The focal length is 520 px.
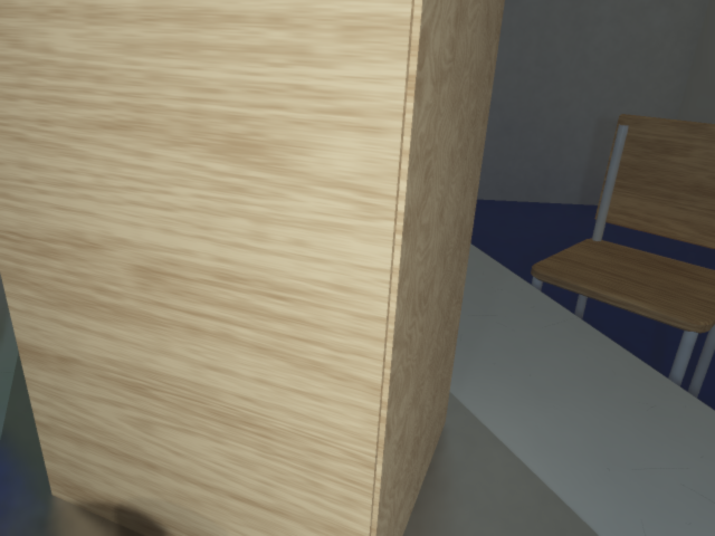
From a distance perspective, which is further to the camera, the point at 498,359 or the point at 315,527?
the point at 498,359

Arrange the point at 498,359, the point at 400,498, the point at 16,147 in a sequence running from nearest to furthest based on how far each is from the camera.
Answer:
the point at 16,147 < the point at 400,498 < the point at 498,359

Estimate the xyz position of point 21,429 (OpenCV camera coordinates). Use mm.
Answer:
(-320, 154, 495)

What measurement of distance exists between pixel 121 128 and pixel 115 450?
23.2cm

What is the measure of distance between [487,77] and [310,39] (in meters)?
0.202

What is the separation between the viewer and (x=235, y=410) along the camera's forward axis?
12.23 inches

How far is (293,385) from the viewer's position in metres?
0.287

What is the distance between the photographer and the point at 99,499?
40.1 cm

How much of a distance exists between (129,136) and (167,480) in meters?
0.234

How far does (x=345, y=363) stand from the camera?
0.879ft

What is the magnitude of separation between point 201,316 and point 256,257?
0.057 m

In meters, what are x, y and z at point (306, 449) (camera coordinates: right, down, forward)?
(-0.029, 0.105, 0.299)

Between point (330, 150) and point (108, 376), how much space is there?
228mm

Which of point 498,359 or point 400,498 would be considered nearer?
point 400,498

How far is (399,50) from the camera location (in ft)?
0.673

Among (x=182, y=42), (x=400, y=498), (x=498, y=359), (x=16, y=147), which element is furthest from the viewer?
(x=498, y=359)

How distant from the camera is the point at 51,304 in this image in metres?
0.341

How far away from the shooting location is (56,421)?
1.268 ft

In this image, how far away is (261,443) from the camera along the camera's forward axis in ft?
1.023

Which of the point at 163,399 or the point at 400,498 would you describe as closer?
the point at 163,399

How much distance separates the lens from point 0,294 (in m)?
0.753

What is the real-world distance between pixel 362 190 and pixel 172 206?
10.9 cm

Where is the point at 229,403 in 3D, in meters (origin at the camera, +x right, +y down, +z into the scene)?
(-0.076, 0.081, 0.310)
